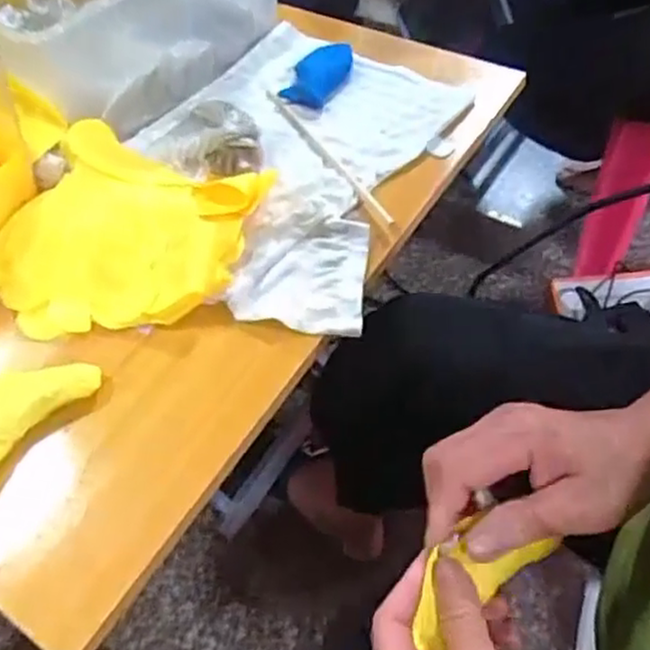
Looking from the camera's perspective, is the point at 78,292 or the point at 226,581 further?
the point at 226,581

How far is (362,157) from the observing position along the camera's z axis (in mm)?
582

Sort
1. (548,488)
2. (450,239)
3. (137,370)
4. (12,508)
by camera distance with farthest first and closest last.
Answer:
(450,239) → (137,370) → (12,508) → (548,488)

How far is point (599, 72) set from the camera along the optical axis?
967mm

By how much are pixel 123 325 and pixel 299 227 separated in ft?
0.500

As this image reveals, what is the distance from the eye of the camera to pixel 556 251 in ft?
3.625

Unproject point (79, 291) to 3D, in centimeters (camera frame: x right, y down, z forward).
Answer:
(-18.2, -2.6, 51.9)

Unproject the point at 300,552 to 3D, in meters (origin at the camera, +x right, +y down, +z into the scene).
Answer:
(-0.029, 0.276, 0.891)

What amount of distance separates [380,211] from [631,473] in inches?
11.51

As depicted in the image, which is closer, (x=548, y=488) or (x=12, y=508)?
(x=548, y=488)

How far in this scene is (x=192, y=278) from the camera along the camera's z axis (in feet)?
1.704

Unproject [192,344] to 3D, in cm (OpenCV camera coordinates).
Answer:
(-9.6, 1.3, 50.9)

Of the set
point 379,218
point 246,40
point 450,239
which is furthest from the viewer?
point 450,239

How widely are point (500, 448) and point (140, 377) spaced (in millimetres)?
268

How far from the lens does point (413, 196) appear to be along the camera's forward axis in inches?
22.85

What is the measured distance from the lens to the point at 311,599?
0.871 m

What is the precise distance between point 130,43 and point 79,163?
16.5 cm

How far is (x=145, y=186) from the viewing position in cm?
55.7

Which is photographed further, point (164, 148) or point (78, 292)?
point (164, 148)

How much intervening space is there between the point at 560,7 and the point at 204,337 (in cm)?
68.4

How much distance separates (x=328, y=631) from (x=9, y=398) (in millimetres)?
538

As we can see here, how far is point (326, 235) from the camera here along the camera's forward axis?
1.778 feet

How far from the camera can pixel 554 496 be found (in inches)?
13.14
